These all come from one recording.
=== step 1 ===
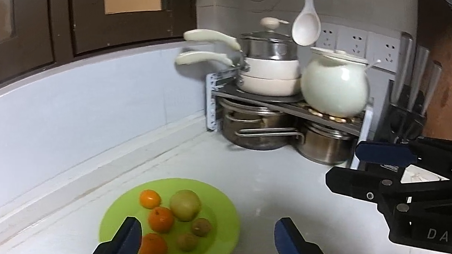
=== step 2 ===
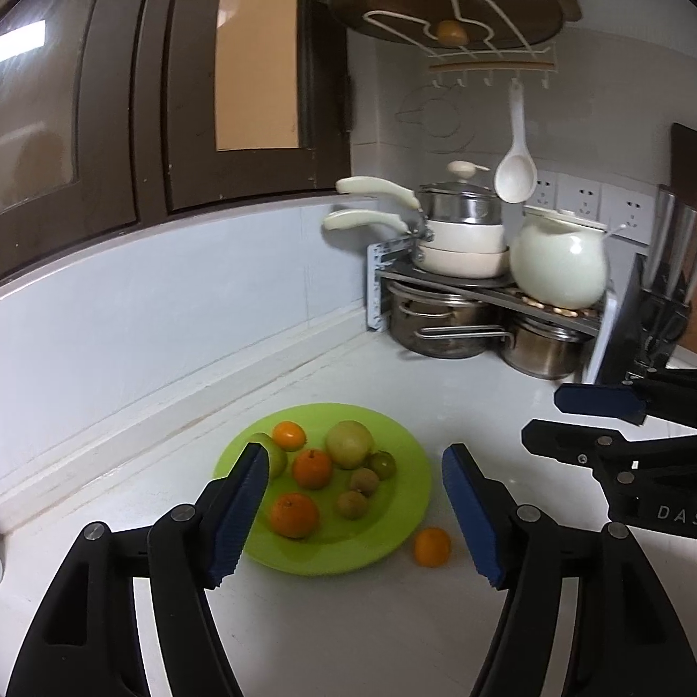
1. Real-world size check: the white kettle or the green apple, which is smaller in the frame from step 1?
green apple
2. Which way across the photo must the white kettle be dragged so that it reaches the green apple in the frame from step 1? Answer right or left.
left
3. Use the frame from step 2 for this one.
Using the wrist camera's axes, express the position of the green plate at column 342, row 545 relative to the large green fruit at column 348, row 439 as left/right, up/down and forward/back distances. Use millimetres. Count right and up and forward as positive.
[-4, -81, -68]
